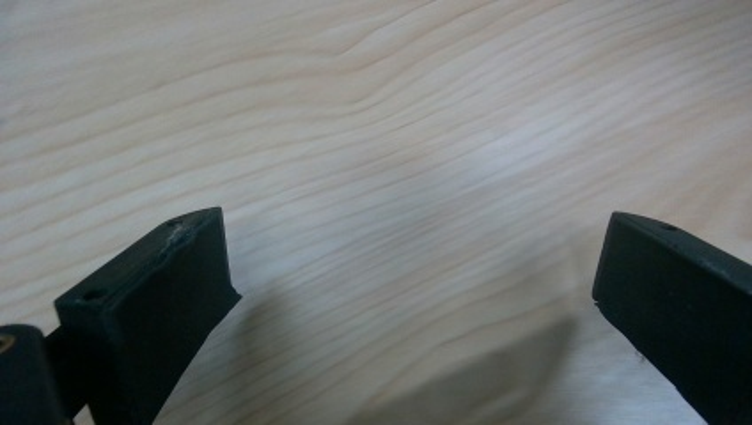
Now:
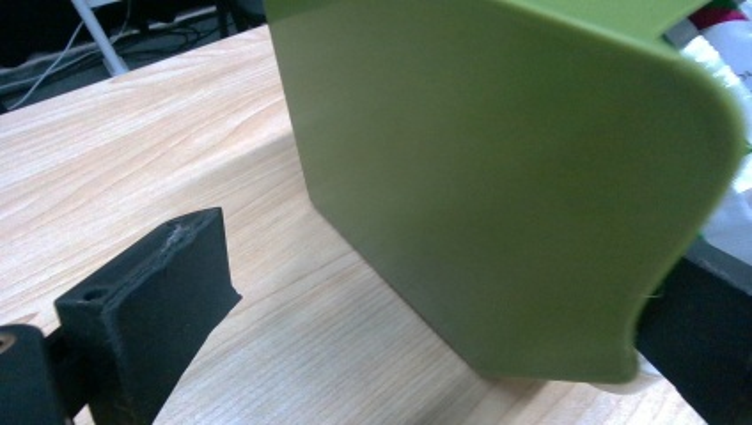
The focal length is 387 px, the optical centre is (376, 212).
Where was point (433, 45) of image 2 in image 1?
out of view
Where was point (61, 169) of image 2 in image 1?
out of view
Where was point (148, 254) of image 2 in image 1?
on the gripper
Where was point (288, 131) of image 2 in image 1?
out of view
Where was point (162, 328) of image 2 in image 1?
on the gripper
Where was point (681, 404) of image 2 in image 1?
out of view
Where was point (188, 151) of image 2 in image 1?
out of view
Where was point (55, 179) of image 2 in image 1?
out of view
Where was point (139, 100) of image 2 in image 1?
out of view
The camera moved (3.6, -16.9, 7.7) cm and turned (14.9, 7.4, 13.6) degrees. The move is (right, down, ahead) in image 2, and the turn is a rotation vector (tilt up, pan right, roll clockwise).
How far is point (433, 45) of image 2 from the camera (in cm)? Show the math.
Match in image 1: out of view, so can't triangulate
Depth by eye ≈ 7.9 cm
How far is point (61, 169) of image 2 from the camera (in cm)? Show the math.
Match in image 1: out of view, so can't triangulate
Depth by eye ≈ 23.3 cm
